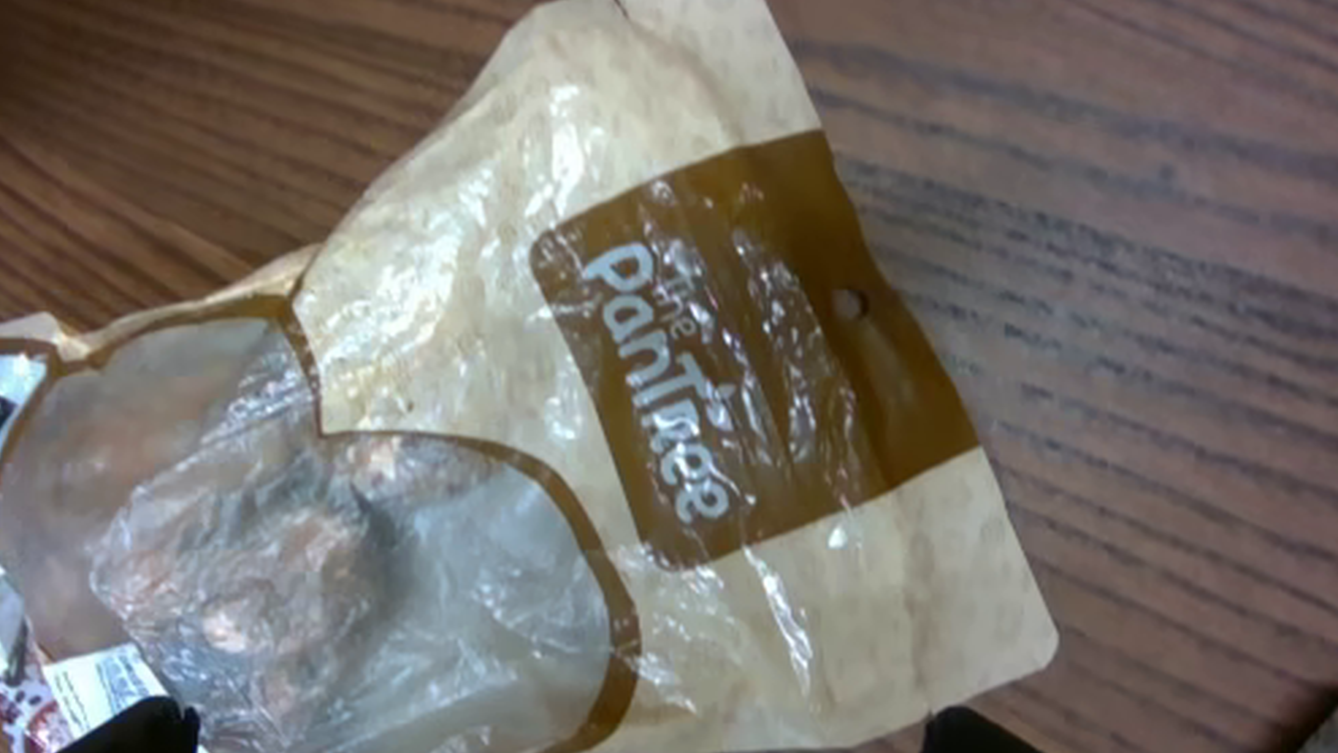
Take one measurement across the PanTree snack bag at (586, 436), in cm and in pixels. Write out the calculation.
Real span ≈ 19.3 cm
Edge pixels: (58, 695), (888, 289)
Span in the image = sqrt((888 - 58)^2 + (695 - 289)^2) = 924 px
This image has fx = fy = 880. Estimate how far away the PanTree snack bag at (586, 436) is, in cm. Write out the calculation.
Distance = focal length * real span / span in the image = 880 * 19.3 / 924 = 18.4 cm
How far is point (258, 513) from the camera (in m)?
0.177
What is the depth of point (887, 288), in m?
0.169
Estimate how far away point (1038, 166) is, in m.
0.163
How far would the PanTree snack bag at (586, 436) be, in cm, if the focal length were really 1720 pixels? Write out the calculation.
Distance = focal length * real span / span in the image = 1720 * 19.3 / 924 = 35.9 cm
